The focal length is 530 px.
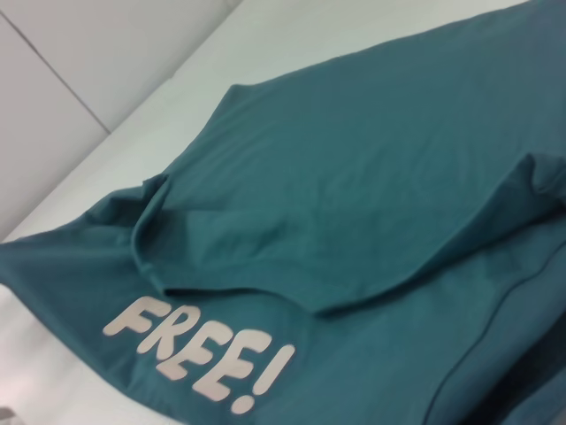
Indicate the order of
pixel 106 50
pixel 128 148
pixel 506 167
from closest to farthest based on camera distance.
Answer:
pixel 506 167 → pixel 128 148 → pixel 106 50

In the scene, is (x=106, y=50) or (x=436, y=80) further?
(x=106, y=50)

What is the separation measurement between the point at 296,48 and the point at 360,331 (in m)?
0.521

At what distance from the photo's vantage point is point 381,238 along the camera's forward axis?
0.371 metres

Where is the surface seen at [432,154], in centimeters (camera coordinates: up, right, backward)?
(4.5, 10.8, -40.1)

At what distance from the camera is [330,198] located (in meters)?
0.431

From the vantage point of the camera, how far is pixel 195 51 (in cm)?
108.2

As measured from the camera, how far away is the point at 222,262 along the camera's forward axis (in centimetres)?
45.1

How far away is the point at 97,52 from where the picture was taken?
99.2cm

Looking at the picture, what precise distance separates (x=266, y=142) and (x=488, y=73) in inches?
9.15

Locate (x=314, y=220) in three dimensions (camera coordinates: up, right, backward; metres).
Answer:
(-0.004, 0.021, -0.421)

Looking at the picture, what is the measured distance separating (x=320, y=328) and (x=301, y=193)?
0.149 metres

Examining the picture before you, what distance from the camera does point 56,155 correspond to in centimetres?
96.7

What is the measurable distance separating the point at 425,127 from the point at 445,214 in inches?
4.03

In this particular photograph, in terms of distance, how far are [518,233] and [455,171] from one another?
68 mm

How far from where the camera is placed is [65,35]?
3.124 feet

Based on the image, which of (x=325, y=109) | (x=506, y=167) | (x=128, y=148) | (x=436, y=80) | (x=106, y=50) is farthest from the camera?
(x=106, y=50)

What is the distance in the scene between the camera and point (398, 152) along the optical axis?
42.4 cm

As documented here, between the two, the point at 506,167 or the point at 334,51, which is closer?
the point at 506,167

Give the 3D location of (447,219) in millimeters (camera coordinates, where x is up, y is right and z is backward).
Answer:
(-3, 104, -350)

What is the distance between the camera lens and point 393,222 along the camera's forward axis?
0.373 metres

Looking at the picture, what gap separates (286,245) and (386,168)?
9.8 cm

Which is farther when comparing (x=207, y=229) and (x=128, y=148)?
(x=128, y=148)
